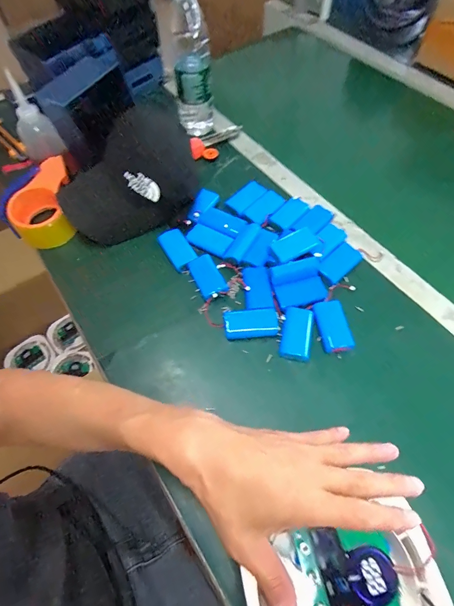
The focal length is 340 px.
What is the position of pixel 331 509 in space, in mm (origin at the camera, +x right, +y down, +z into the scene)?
(69, 136, 223)

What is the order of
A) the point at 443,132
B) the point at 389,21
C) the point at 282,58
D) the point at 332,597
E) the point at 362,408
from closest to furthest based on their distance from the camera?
the point at 332,597, the point at 362,408, the point at 282,58, the point at 443,132, the point at 389,21

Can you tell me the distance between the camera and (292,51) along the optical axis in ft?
2.088

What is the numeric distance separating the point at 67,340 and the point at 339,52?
0.977 m

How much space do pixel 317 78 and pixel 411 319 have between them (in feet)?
1.824

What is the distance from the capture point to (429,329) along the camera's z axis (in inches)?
17.36

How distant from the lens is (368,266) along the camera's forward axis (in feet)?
1.586

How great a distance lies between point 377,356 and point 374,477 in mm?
207

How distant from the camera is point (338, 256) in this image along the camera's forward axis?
0.488 meters

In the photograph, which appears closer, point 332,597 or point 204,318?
point 332,597

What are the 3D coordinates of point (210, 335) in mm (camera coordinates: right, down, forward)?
(-22, 45, 460)

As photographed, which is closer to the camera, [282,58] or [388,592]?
[388,592]

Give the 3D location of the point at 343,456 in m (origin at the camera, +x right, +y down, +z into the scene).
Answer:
(0.090, 0.119, 0.260)

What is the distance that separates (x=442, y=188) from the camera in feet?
2.543

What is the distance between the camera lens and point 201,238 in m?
0.501

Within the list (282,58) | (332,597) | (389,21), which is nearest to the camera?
(332,597)

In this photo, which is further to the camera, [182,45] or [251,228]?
[182,45]

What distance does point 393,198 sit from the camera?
0.839 m

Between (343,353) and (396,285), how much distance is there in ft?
0.444

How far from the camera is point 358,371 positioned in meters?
0.424

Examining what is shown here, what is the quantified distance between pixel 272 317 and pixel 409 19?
87.3 centimetres

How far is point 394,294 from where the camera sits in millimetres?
466

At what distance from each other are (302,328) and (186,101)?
0.464m
